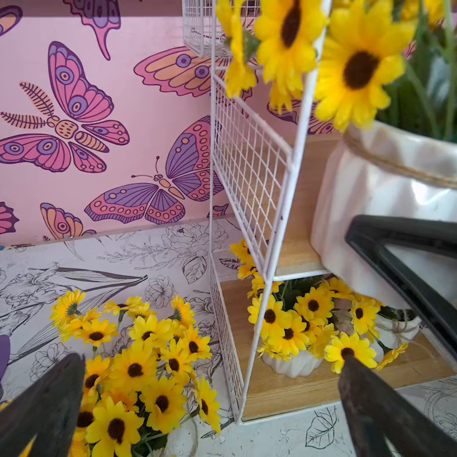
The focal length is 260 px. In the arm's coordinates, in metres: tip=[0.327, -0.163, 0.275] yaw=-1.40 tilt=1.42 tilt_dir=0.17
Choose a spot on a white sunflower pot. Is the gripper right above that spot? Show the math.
White sunflower pot: at (432, 205)
Spot straight below the gripper: below the image
Error right in the image ≈ 0.098 m
Error up in the image ≈ 0.049 m
Image right, in the arm's axes = (cos(yaw), sin(yaw)) = (cos(-1.40), sin(-1.40)) = (0.170, -0.985)
Image up, in the arm's axes = (-sin(yaw), cos(yaw)) = (0.985, 0.170)
Move = error right * image right + error up * image up = 0.098 * (0.170, -0.985) + 0.049 * (0.985, 0.170) = (0.065, -0.088) m
Target = tip + move = (0.327, -0.163) + (0.065, -0.088) = (0.392, -0.251) m
Length of the move = sqrt(0.065^2 + (-0.088)^2) = 0.109 m
Lined up (within 0.02 m)? 0.109 >= 0.02, so no
